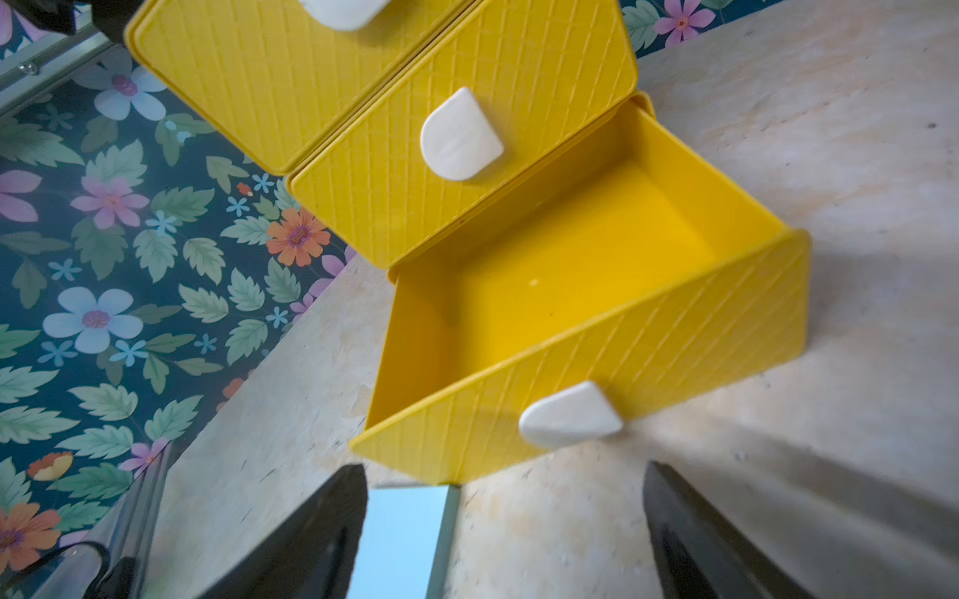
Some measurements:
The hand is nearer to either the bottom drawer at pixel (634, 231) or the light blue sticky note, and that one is the light blue sticky note.
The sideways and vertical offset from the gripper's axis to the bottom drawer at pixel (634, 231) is 0.088 m right and 0.024 m up.
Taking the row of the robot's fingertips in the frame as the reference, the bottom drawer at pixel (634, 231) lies above it.
